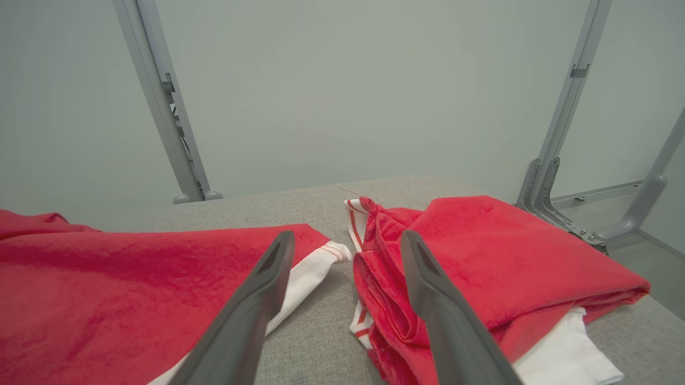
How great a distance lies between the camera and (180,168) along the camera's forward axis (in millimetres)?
628

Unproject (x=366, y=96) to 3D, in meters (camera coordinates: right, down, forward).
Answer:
(0.061, -0.284, 0.638)

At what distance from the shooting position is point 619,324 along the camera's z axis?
16.7 cm

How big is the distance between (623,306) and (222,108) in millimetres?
683

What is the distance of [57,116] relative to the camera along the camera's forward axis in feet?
1.676

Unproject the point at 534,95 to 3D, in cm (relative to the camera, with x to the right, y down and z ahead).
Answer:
(55.0, -33.8, 73.5)

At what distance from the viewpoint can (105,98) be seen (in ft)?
1.700

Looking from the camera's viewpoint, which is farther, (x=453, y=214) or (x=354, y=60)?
(x=354, y=60)

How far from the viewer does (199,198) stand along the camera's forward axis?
0.679 meters

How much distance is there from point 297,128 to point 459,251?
54.1 centimetres

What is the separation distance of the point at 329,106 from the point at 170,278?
543mm

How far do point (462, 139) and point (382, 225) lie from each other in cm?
66.7

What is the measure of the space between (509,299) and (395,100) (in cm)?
61.1

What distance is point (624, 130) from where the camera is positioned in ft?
2.860

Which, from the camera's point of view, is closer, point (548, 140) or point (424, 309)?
point (424, 309)

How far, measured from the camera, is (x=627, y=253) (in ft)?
2.449

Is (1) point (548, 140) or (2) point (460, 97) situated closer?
(2) point (460, 97)

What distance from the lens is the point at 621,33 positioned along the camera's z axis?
2.236 ft

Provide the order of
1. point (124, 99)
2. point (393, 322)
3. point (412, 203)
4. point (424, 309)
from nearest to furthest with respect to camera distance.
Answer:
point (424, 309)
point (393, 322)
point (412, 203)
point (124, 99)

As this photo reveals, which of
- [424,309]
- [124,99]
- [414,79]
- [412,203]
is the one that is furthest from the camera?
[414,79]

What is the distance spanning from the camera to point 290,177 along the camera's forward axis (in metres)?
0.699

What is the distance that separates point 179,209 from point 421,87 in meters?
0.604

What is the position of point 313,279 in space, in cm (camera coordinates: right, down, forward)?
(-1.9, 4.5, 18.4)
